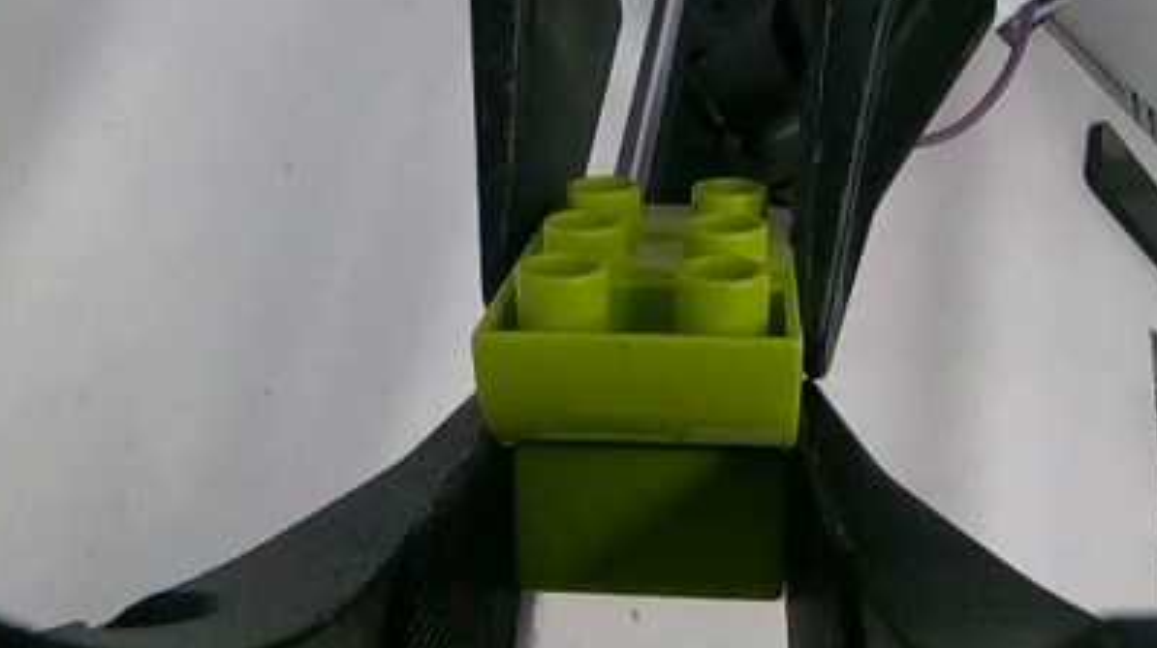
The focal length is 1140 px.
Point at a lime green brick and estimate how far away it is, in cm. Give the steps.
Location: (620, 518)
Edge pixels: (519, 517), (784, 525)
Size in the image = √((784 - 519)² + (525 - 517)²) = 265 px
Actual size ≈ 2.8 cm
Depth = focal length × actual size / size in the image = 1140 × 2.8 / 265 = 12.0 cm
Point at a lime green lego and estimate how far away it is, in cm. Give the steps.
Location: (643, 326)
Edge pixels: (490, 309), (798, 314)
Size in the image = √((798 - 490)² + (314 - 309)²) = 308 px
Actual size ≈ 3.3 cm
Depth = focal length × actual size / size in the image = 1140 × 3.3 / 308 = 12.2 cm
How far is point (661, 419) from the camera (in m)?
0.116
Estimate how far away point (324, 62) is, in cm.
44.4
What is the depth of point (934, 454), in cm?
64.7
